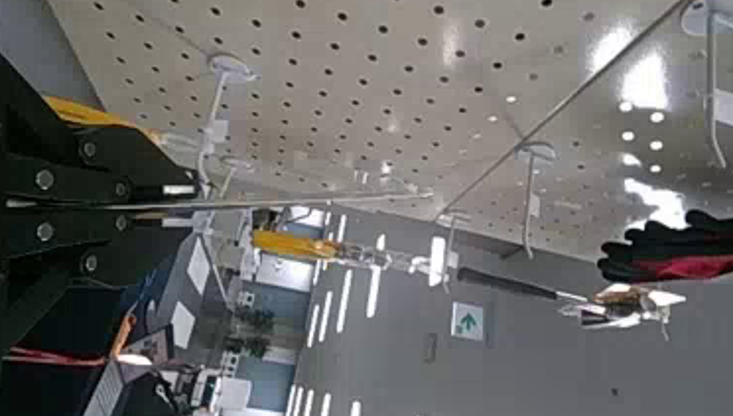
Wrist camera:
the point at x=659, y=277 depth	42.7 cm
nearer to lens (the point at x=24, y=54 / the point at x=611, y=103)	The point at x=611, y=103
how much farther the point at x=586, y=164 is than the point at x=107, y=261	29.2 cm
the point at x=282, y=346 depth from viewpoint	674.7 cm
